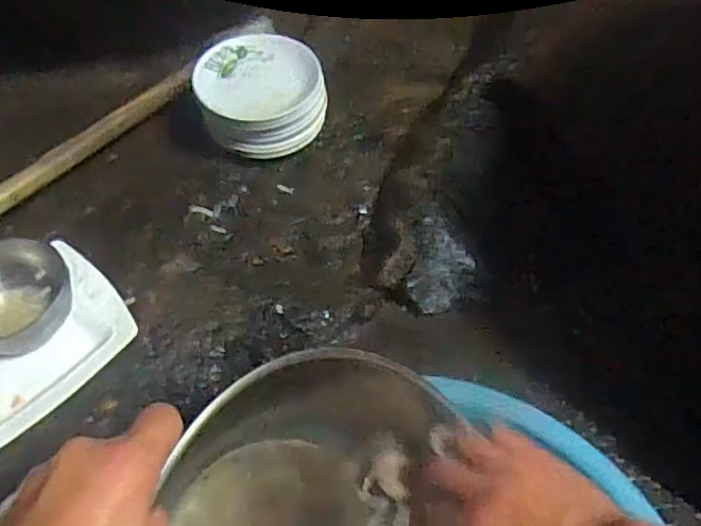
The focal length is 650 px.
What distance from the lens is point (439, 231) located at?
28.95 inches

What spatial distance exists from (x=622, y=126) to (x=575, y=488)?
424 mm

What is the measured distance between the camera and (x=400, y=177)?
31.34 inches

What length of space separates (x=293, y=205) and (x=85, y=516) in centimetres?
54.0

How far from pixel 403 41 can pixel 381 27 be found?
0.04 metres

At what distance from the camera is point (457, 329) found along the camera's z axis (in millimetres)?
725

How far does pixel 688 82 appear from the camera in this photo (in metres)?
0.69

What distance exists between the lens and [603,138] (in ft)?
2.42

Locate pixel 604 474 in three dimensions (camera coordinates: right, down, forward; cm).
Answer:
(18.8, 15.7, 49.2)

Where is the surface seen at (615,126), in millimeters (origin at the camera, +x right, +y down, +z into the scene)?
(290, -150, 731)

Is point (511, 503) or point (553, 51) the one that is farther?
point (553, 51)

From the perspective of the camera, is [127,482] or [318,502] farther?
[318,502]

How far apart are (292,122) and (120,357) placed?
0.33 m

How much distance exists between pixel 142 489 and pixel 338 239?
0.49 metres

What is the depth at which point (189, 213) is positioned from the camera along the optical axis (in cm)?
73.3

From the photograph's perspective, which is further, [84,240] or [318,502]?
[84,240]

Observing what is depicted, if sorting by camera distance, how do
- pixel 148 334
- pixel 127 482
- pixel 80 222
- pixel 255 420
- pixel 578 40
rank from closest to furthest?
pixel 127 482, pixel 255 420, pixel 148 334, pixel 80 222, pixel 578 40

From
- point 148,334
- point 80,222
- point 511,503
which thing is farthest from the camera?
point 80,222

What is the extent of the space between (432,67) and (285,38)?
203 mm

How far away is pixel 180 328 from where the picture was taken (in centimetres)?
65.0

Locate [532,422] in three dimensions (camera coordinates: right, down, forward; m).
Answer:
(0.144, 0.127, 0.524)

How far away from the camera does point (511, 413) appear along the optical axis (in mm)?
528

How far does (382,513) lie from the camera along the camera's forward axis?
54.3cm
